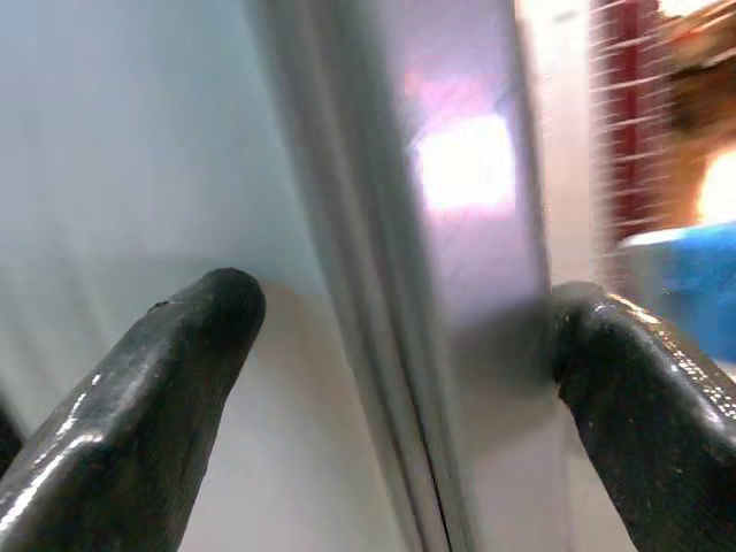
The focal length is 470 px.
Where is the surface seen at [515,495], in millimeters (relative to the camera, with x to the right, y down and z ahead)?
(32, 48, 99)

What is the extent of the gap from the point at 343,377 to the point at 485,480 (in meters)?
0.037

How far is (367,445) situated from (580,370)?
49 mm

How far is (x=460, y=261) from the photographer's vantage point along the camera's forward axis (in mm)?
84

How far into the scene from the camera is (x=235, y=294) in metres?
0.088

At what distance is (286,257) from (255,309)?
1.2 cm

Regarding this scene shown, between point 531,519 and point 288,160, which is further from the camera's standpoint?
point 531,519

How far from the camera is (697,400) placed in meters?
0.063

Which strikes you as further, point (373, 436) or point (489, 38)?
point (373, 436)

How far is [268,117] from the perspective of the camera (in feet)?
0.258

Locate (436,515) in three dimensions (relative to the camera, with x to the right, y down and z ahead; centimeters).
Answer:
(1.7, 5.8, 11.0)

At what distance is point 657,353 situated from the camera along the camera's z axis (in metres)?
0.077

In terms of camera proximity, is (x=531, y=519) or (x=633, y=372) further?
(x=531, y=519)

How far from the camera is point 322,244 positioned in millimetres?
88

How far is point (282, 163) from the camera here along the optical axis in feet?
0.264

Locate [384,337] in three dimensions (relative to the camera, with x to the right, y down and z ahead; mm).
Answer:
(4, 13, 93)

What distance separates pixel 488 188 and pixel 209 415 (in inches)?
2.37

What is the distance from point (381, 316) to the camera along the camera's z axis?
0.091 metres

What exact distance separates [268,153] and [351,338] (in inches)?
1.52

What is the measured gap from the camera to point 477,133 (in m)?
0.078
